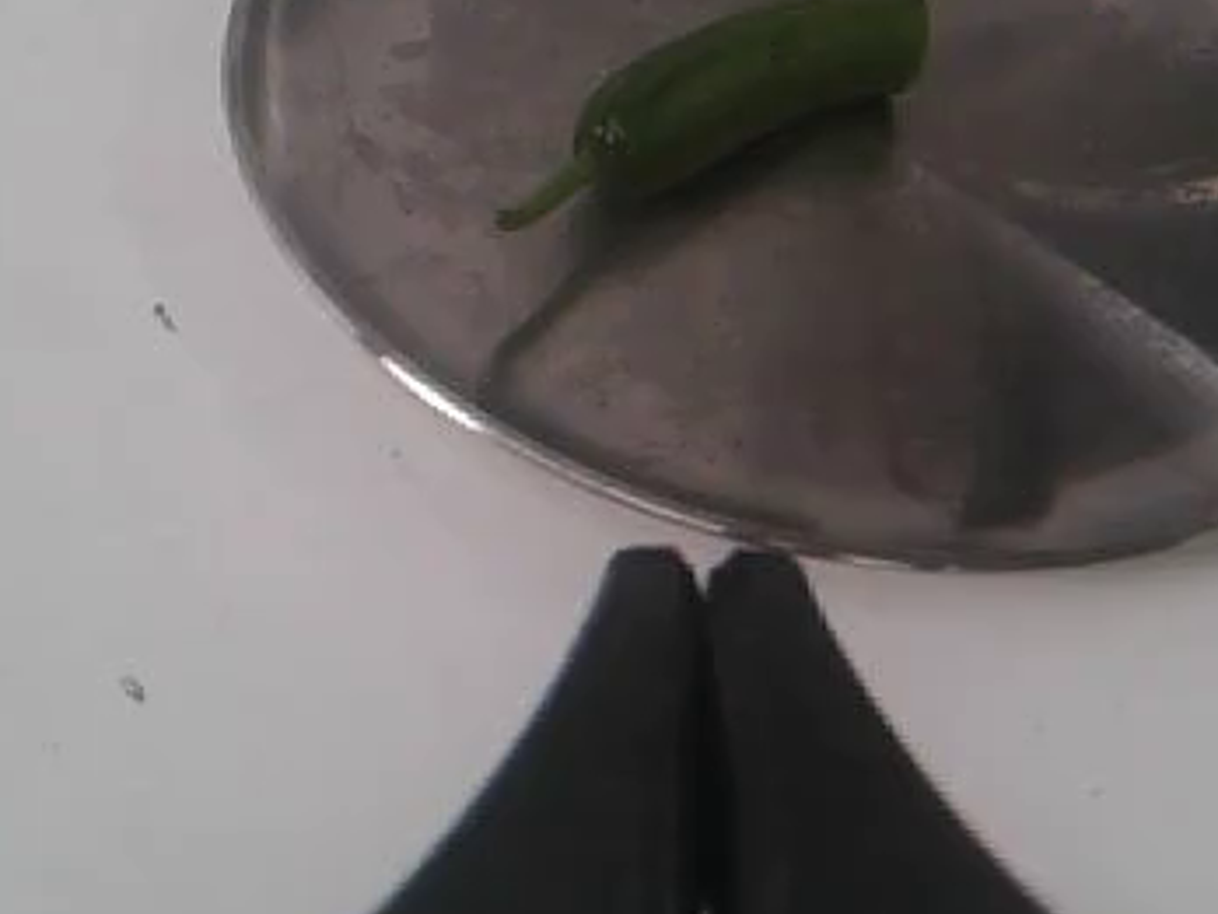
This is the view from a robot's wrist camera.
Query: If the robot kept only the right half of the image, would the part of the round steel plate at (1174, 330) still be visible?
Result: yes
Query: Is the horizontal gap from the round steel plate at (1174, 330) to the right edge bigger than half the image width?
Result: no
